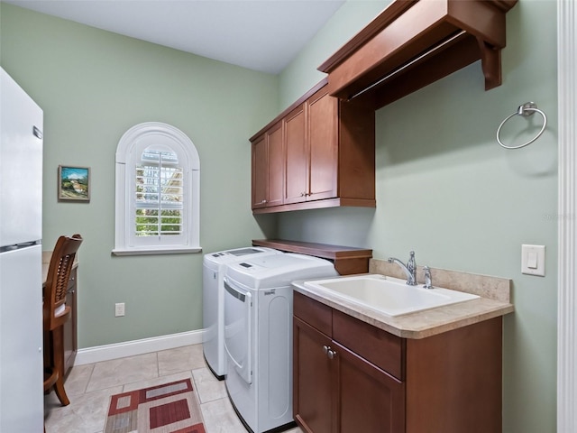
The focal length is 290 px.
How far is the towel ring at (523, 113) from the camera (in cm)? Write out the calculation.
Edge pixels: (500, 146), (542, 110)
True span ≈ 22.4 cm
Apparent span = sqrt((542 - 500)^2 + (146 - 110)^2) = 55 px
Depth = focal length * true span / apparent span = 290 * 22.4 / 55 = 118.1 cm
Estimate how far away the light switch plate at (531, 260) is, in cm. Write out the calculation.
Edge pixels: (533, 244), (533, 275)
True span ≈ 12.5 cm
Apparent span = 275 - 244 = 31 px
Depth = focal length * true span / apparent span = 290 * 12.5 / 31 = 116.9 cm
